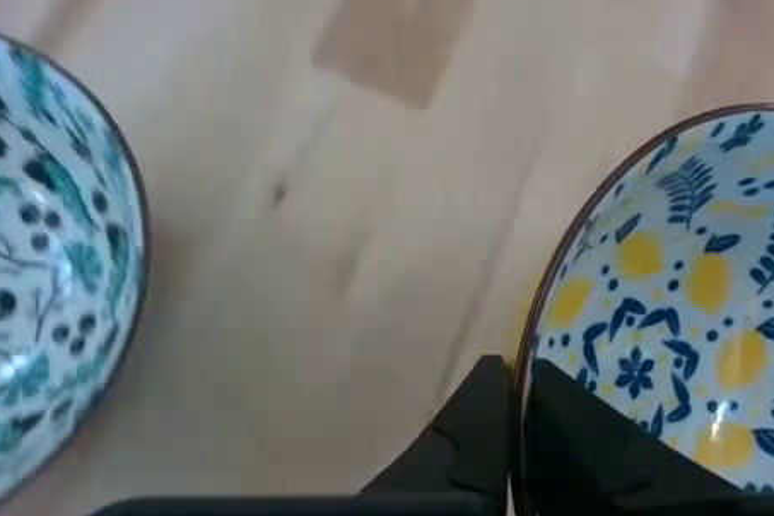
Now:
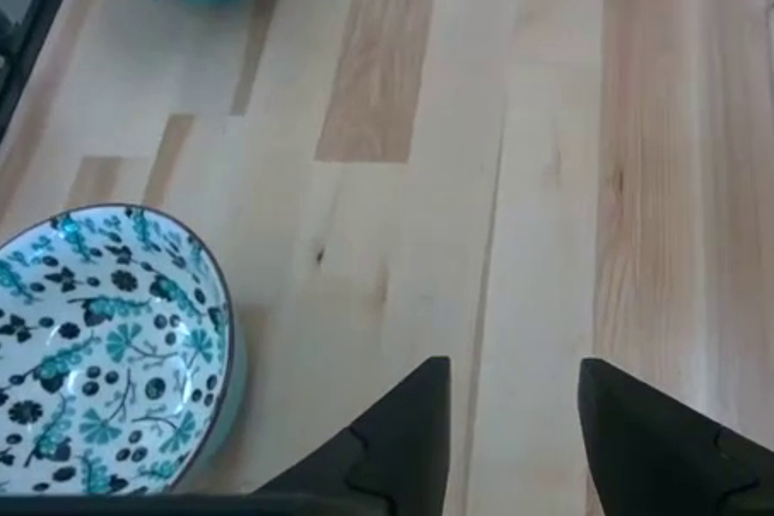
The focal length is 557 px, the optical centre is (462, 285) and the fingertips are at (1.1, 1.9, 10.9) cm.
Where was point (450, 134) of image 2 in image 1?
[488, 89]
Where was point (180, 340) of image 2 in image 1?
[54, 249]
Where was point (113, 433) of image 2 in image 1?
out of view
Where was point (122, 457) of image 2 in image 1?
out of view
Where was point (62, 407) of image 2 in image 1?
out of view
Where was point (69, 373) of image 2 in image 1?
out of view
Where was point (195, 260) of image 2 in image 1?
[107, 159]
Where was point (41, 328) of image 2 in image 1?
out of view
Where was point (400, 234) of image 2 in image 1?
[389, 201]
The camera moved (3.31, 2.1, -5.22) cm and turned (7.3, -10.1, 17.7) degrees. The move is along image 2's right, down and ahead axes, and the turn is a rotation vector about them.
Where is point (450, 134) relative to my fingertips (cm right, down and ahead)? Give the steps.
In image 1: (488, 89)
Lens distortion: small
Corrected for the turn = (488, 89) rotated by (-7.3, 10.1, -17.7) degrees = (534, 149)
Disparity in x = 534 - 450 = 84 px
Pixels from centre = 534 - 462 = 72 px
Depth = (focal length · move right - pixels from centre · move ahead) / disparity = (557 · 3.31 - 72 · (-5.22)) / 84 = (1843.67 - (-375.84)) / 84 = 2219.51 / 84 = 26.4 cm
Right of the camera = (x - centre x) · depth / focal length = (450 - 462) · 26.4 / 557 = -0.6 cm
Down from the camera = (y - centre y) · depth / focal length = (134 - 285) · 26.4 / 557 = -7.2 cm
From the fingertips = (right, down, depth) - fingertips = (-0.6, -7.2, 26.4) - (1.1, 1.9, 10.9) = (-1.7, -9.1, 15.5) cm
Between the fingers? no
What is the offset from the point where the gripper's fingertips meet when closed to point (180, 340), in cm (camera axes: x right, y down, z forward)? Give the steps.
In image 1: (54, 249)
Lens distortion: small
Corrected for the turn = (54, 249) rotated by (-7.3, 10.1, -17.7) degrees = (201, 420)
Disparity in y = 420 - 340 = 80 px
Pixels from centre = 420 - 285 = 135 px
Depth = (focal length · move down - pixels from centre · move ahead) / disparity = (557 · 2.1 - 135 · (-5.22)) / 80 = (1169.7 - (-704.7)) / 80 = 1874.4 / 80 = 23.4 cm
Right of the camera = (x - centre x) · depth / focal length = (180 - 462) · 23.4 / 557 = -11.8 cm
Down from the camera = (y - centre y) · depth / focal length = (340 - 285) · 23.4 / 557 = 2.3 cm
From the fingertips = (right, down, depth) - fingertips = (-11.8, 2.3, 23.4) - (1.1, 1.9, 10.9) = (-12.9, 0.4, 12.5) cm
Between the fingers? no
